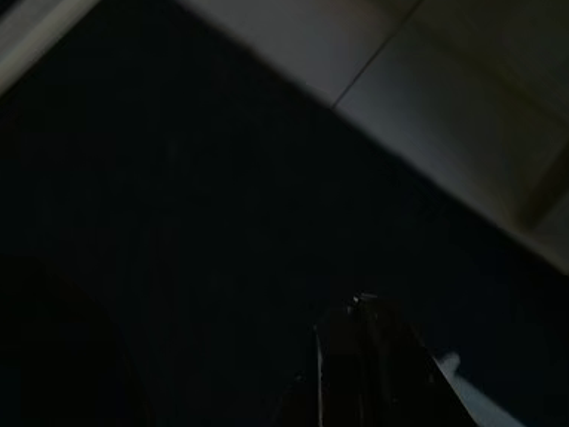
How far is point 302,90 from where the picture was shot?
0.719 metres

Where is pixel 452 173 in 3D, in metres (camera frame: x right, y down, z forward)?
(0.213, -0.051, 0.749)

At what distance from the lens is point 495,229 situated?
668mm

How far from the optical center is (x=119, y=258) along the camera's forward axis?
66.2 cm

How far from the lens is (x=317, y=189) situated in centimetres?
69.1

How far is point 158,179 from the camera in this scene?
2.254ft

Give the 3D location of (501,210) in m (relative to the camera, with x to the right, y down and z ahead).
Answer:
(0.267, -0.004, 0.725)

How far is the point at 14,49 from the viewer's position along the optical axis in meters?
0.758

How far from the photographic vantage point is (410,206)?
67.1 cm

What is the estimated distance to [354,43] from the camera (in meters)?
0.814

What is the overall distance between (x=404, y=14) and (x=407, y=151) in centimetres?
21.7

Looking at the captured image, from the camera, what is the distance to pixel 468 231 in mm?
661

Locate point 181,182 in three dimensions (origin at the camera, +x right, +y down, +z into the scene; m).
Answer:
(-0.116, -0.036, 0.686)
